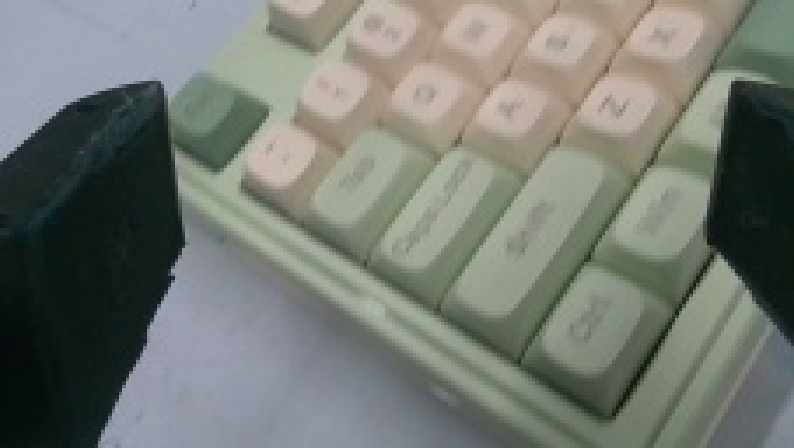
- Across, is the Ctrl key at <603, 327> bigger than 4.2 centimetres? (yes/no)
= no
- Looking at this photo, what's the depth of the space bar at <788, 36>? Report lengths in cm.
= 14
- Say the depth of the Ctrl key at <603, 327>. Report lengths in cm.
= 13
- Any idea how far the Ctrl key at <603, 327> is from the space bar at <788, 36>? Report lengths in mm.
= 67
